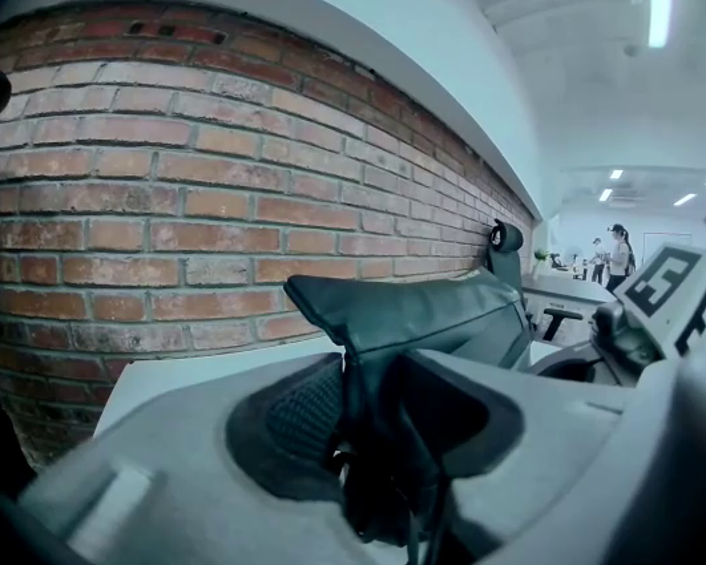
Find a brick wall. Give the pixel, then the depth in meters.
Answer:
(189, 213), 0.282 meters

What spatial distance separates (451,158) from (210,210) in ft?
2.651

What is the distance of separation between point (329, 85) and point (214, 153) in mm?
306

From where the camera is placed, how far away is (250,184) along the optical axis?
0.326m

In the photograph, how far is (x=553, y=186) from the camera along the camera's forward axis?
3.965 feet

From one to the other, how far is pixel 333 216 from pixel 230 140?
25.5 cm

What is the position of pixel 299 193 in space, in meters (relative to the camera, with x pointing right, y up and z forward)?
(-0.111, 0.178, 0.381)

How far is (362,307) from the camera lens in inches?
4.42

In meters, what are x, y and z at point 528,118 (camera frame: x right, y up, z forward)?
(1.046, 0.969, 0.703)

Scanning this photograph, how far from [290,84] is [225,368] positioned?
1.907 feet

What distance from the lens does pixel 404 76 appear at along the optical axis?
351 millimetres

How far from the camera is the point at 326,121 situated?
368 mm

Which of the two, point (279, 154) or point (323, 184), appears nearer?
point (279, 154)

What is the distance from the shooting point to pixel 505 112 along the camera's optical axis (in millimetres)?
610

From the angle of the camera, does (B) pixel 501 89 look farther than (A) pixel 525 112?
No

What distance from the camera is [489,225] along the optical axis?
3.110 feet

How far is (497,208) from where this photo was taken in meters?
1.004

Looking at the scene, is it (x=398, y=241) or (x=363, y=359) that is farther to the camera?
(x=398, y=241)
